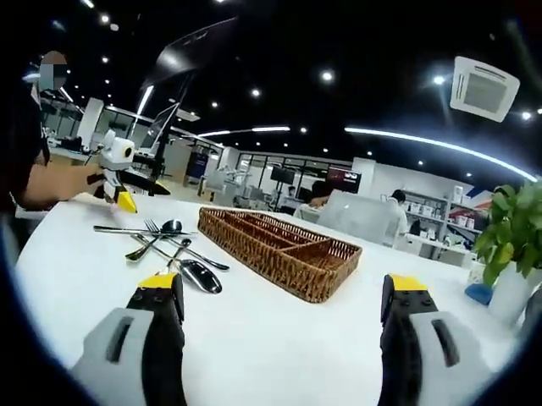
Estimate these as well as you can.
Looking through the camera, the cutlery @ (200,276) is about 20.1 cm away.
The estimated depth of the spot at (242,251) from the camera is 30.5 cm.
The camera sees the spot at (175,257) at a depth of 23.6 cm.
